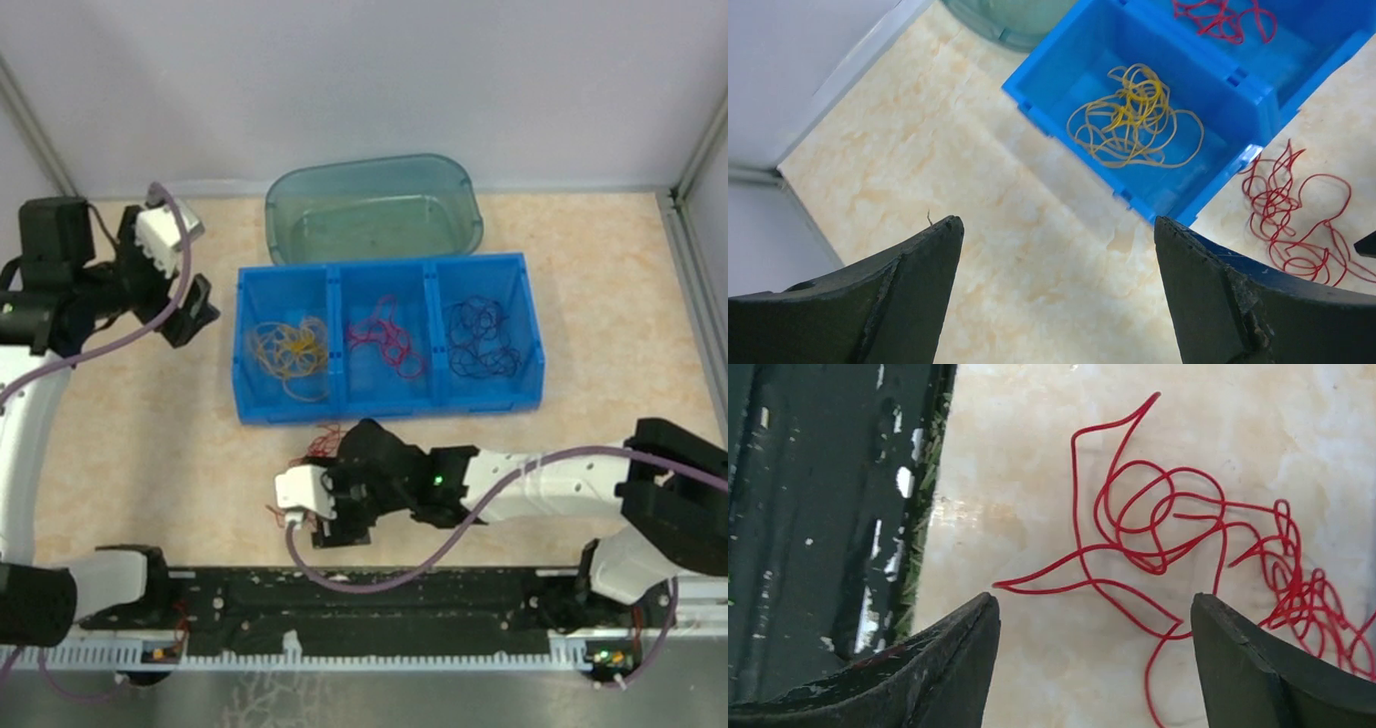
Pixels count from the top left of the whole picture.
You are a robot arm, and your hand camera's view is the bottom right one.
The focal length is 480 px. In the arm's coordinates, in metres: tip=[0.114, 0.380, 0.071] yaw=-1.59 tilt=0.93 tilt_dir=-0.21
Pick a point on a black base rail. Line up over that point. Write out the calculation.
Black base rail: at (784, 468)
Where the gripper would land: (1064, 590)
Gap right in the picture ~ -0.109 m
Gap up in the picture ~ 0.047 m
Picture right, in the arm's axes = (cos(yaw), sin(yaw)) = (cos(-1.59), sin(-1.59)) = (-0.019, -1.000)
Picture up, in the arm's axes = (-sin(yaw), cos(yaw)) = (1.000, -0.019)
Move = gap right * picture right + gap up * picture up = -0.109 * (-0.019, -1.000) + 0.047 * (1.000, -0.019) = (0.049, 0.108) m
Target = tip + move = (0.114, 0.380) + (0.049, 0.108) = (0.163, 0.488) m
Length of the move = sqrt(0.049**2 + 0.108**2) = 0.119 m
Already lined up (within 0.02 m)? 0.119 >= 0.02, so no
